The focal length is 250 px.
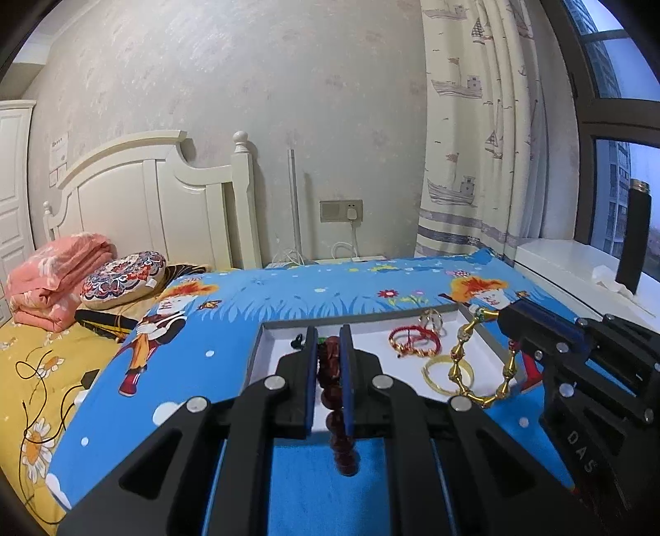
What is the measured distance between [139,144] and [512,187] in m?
1.361

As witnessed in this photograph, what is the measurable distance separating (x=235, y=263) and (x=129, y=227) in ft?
1.938

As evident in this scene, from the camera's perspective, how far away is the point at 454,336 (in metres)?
0.318

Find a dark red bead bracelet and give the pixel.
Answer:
[340,437]

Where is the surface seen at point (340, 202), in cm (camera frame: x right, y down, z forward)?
(4.7, -28.2, 101.1)

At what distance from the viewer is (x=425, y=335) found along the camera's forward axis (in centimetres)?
31.4

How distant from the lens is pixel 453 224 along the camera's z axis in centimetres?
72.9

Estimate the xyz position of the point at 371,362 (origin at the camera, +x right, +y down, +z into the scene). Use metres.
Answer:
(0.015, 0.033, 0.087)

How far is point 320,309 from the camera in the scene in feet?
1.369

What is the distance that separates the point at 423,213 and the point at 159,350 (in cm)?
82.9

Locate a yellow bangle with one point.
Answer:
[439,377]

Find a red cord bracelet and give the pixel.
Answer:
[413,340]

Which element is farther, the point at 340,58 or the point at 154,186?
the point at 154,186

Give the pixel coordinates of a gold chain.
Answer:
(474, 373)

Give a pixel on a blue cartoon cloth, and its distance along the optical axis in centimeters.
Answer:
[289,297], 45.9 centimeters

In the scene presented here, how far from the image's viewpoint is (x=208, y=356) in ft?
1.008

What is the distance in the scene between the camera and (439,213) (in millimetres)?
746

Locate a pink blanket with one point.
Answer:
[62, 276]

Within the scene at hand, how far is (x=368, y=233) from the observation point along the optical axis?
3.497 feet

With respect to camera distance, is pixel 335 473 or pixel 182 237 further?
pixel 182 237

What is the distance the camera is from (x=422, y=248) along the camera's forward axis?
0.818 meters

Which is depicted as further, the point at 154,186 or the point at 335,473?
the point at 154,186

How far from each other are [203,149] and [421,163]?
0.922 metres
